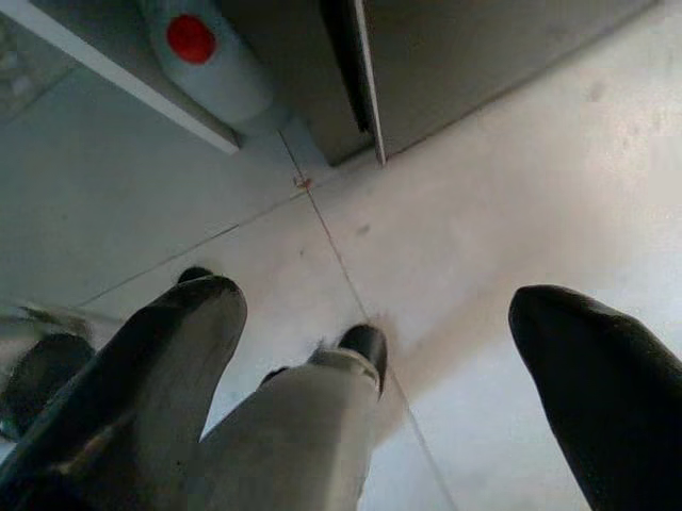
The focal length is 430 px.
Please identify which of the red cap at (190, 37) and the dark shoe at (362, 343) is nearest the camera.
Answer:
the red cap
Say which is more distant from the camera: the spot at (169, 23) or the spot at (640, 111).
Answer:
the spot at (640, 111)
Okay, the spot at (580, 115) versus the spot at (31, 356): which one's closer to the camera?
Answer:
the spot at (31, 356)
